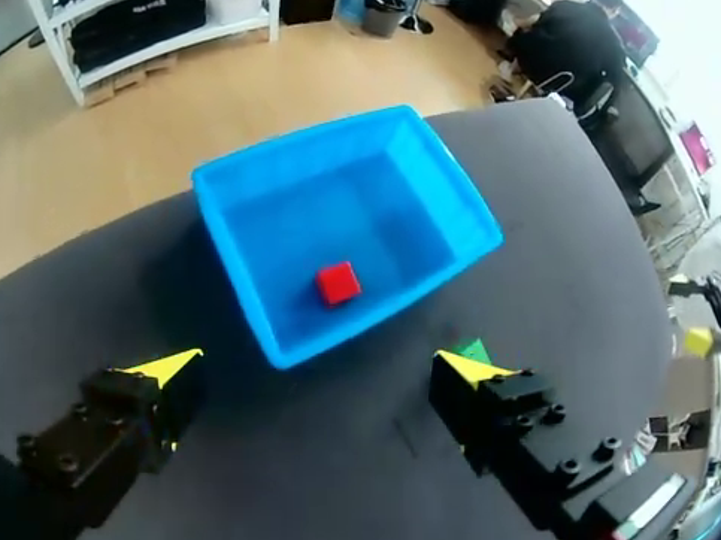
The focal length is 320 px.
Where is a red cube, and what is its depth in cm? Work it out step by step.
Position in the image: (338, 281)
Endpoints: (318, 292), (356, 275)
Apparent span = √((356 - 318)² + (292 - 275)²) = 42 px
Actual span ≈ 3.4 cm
Distance = focal length × actual span / apparent span = 320 × 3.4 / 42 = 25.9 cm
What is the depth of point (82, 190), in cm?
102.0
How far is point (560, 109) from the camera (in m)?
0.49
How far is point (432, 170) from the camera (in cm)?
30.0
